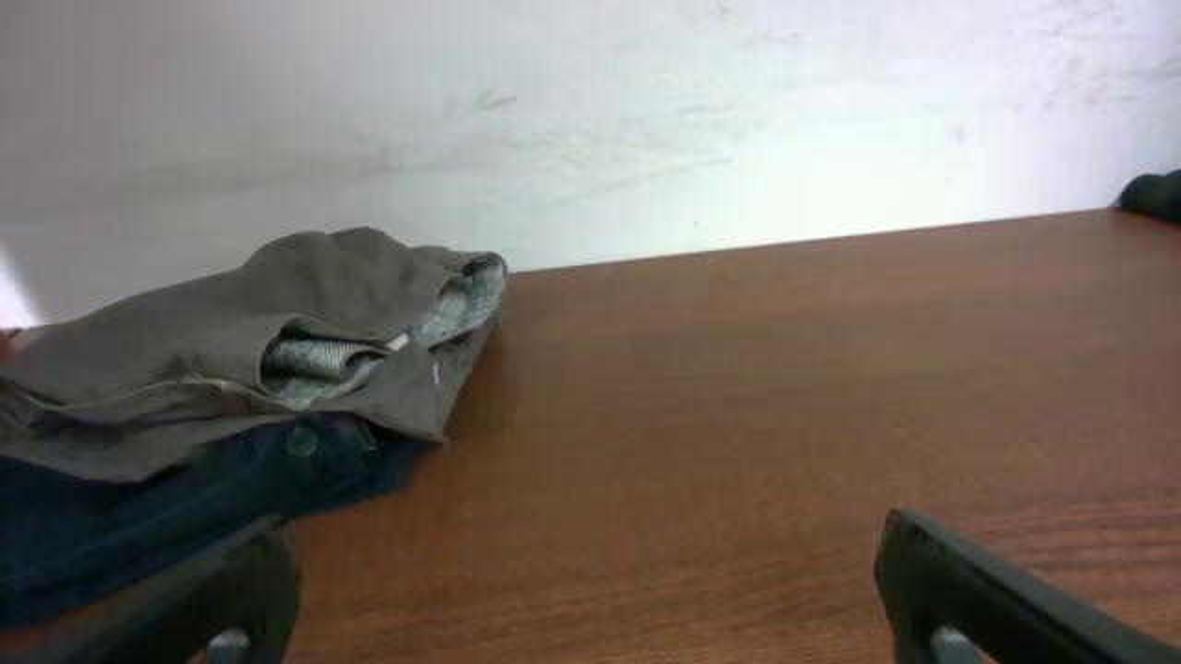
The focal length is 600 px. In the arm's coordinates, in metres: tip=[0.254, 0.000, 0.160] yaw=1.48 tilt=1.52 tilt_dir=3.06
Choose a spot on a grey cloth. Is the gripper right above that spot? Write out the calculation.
Grey cloth: pixel (248, 343)
Going straight down, the gripper lands: below the picture
Gap right in the picture ≈ -0.183 m
Gap up in the picture ≈ 0.196 m
Picture right, in the arm's axes = (cos(yaw), sin(yaw)) = (cos(1.48), sin(1.48)) = (0.091, 0.996)
Picture up, in the arm's axes = (-sin(yaw), cos(yaw)) = (-0.996, 0.091)
Move = gap right * picture right + gap up * picture up = -0.183 * (0.091, 0.996) + 0.196 * (-0.996, 0.091) = (-0.212, -0.164) m
Goal = tip + move = (0.254, 0.000) + (-0.212, -0.164) = (0.042, -0.164) m
Distance to move = sqrt((-0.212)^2 + (-0.164)^2) = 0.268 m
Lined up (within 0.02 m)? 0.268 >= 0.02, so no
